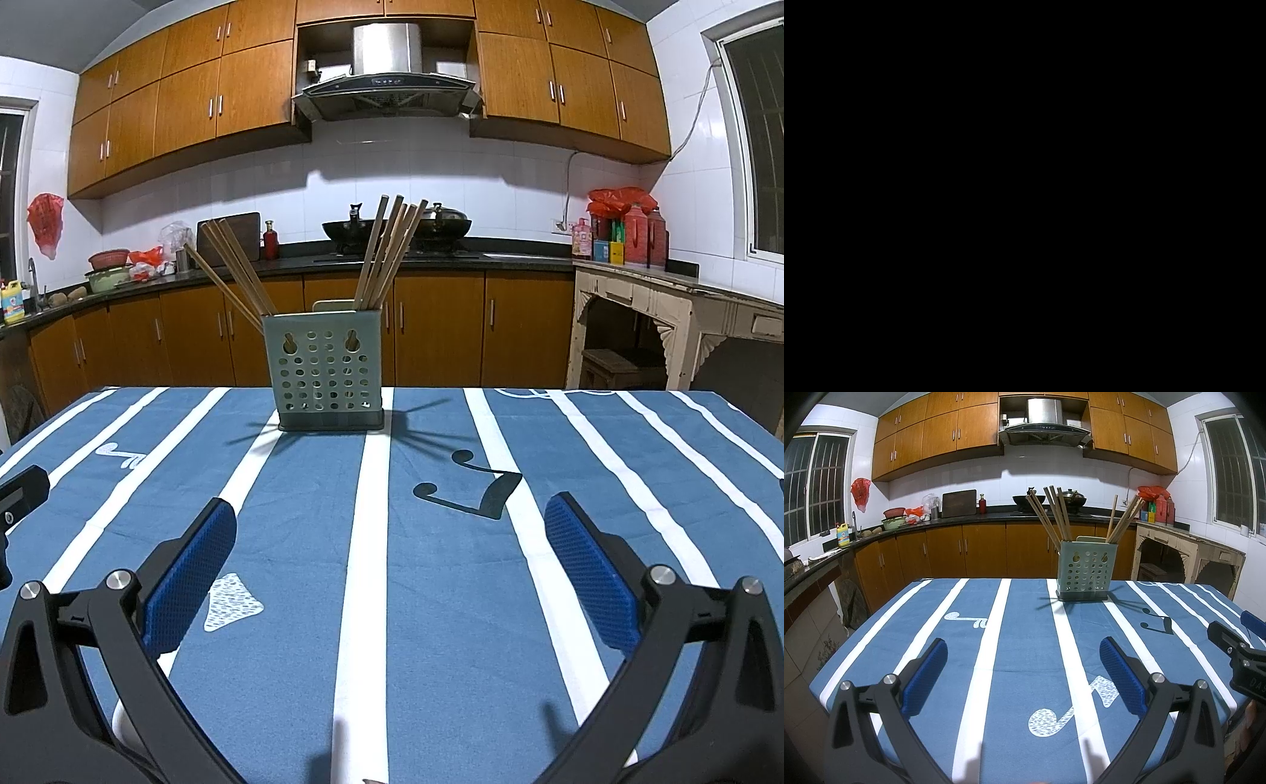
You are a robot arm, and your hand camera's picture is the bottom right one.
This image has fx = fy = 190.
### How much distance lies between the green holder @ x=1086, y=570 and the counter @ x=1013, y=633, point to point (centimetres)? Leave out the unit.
21.9

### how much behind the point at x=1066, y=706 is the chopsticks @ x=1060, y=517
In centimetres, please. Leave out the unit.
14.3

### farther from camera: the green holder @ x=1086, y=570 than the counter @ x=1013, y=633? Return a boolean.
True

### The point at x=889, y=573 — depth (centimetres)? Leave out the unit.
145.6

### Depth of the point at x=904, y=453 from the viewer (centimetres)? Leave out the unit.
130.5

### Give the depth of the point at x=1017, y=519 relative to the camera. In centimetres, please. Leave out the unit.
145.0

